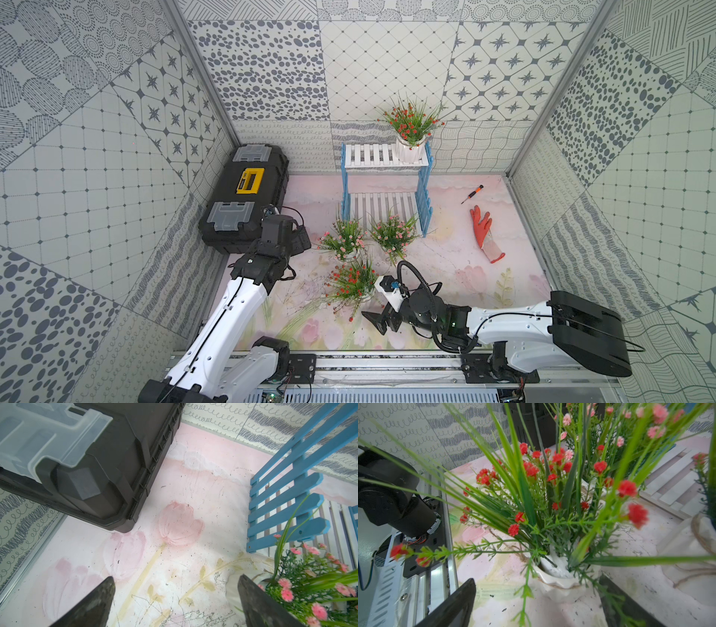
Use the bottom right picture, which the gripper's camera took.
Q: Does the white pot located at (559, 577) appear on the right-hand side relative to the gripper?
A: Yes
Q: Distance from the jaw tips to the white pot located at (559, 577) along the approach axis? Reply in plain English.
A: The along-axis distance from the fingertips to the white pot located at (559, 577) works out to 2 centimeters.
